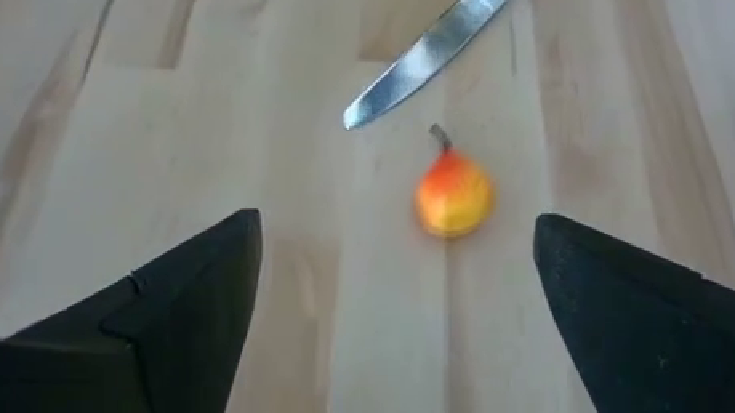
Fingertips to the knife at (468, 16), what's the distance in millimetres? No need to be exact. 182 millimeters
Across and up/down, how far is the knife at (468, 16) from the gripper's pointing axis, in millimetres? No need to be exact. 48 millimeters to the right, then 25 millimeters up
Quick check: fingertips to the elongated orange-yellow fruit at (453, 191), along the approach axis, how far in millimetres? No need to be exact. 83 millimeters
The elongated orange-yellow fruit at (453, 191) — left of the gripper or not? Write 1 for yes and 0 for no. 0
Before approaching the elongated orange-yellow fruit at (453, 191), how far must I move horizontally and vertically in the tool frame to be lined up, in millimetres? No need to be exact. 28 millimeters to the right, then 29 millimeters down
